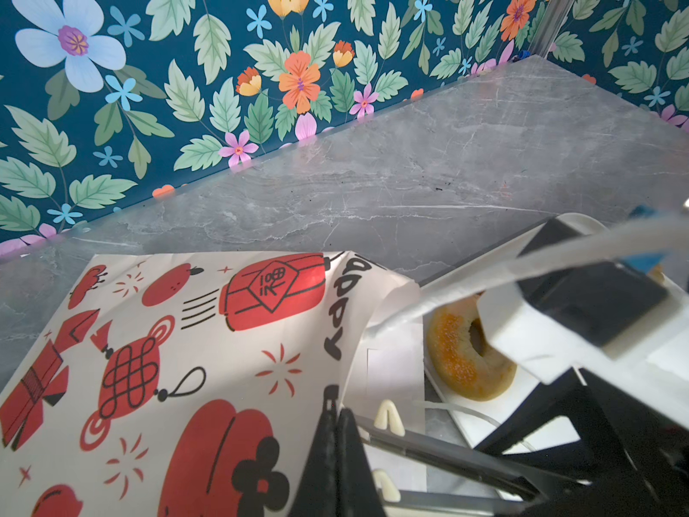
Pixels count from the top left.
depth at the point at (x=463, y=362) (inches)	10.5
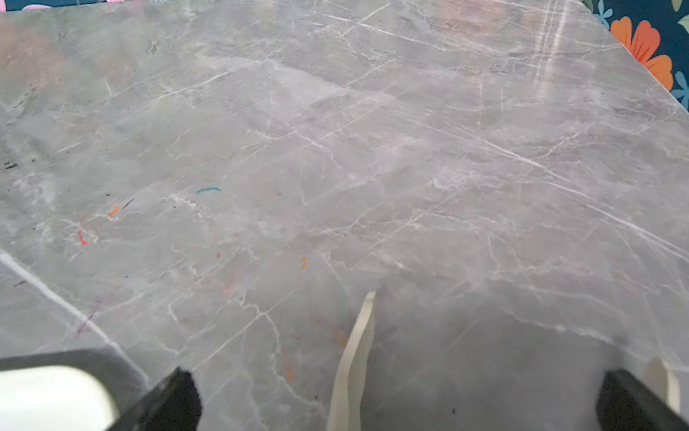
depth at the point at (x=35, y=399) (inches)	7.4
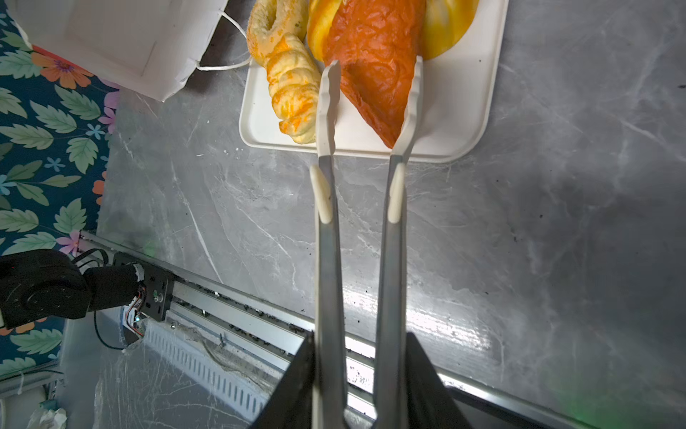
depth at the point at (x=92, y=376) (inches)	18.4
